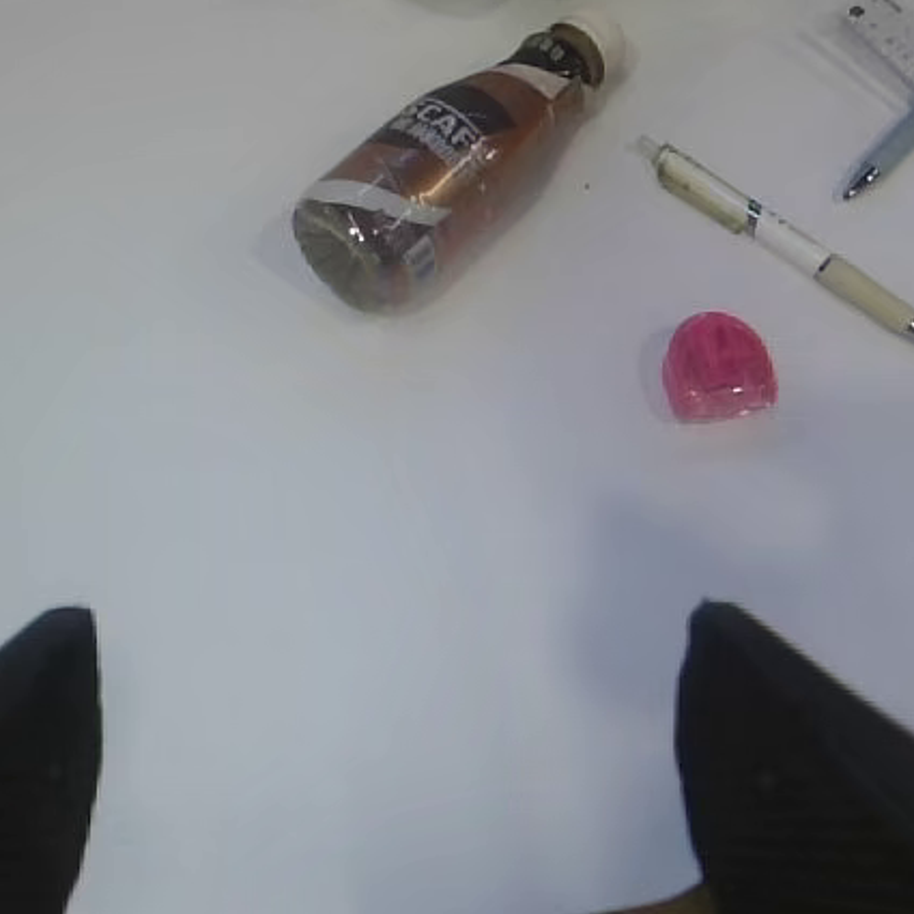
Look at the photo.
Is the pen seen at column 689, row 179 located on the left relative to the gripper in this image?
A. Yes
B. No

B.

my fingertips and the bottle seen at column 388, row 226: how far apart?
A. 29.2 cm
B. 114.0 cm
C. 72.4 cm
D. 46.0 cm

A.

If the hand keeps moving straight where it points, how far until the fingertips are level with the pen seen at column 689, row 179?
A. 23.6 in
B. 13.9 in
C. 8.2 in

B.

